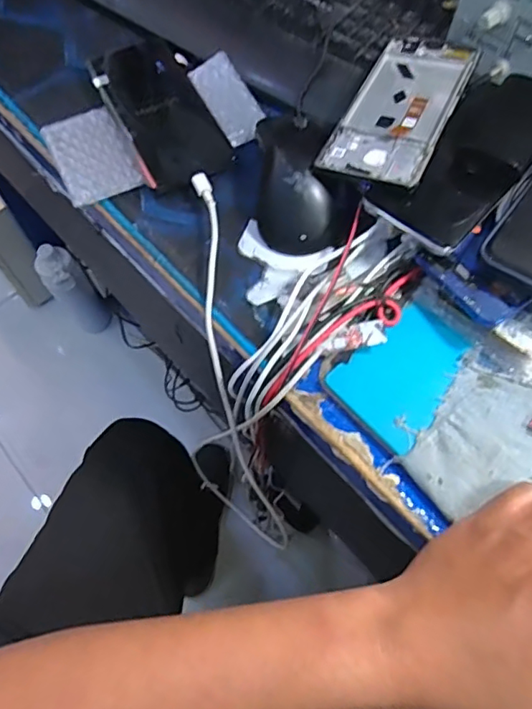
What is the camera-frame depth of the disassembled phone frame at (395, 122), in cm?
39.8
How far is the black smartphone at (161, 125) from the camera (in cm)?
44.8
